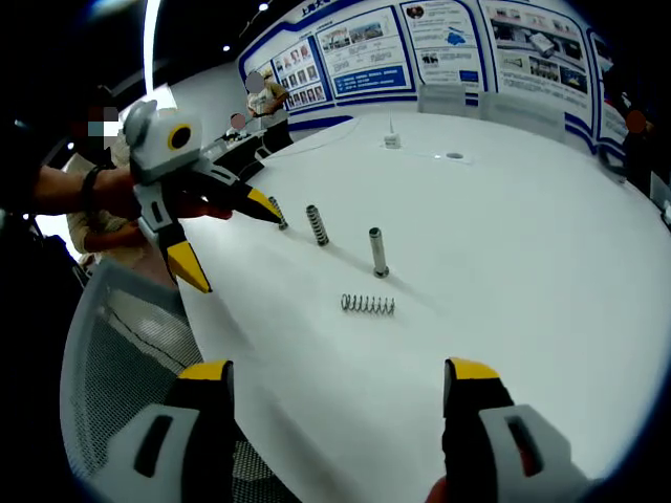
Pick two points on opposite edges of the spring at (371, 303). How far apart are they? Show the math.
Real span ~ 5.6 cm
Edge pixels: (340, 301), (395, 306)
Span in pixels = sqrt((395 - 340)**2 + (306 - 301)**2) = 55 px
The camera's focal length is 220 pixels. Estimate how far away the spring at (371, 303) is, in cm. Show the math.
Depth = focal length * real span / span in pixels = 220 * 5.6 / 55 = 22.4 cm
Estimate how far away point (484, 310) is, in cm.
17.4
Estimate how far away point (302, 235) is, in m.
0.328
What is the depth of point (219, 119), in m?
3.311
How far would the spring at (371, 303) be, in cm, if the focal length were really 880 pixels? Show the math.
Depth = focal length * real span / span in pixels = 880 * 5.6 / 55 = 89.6 cm
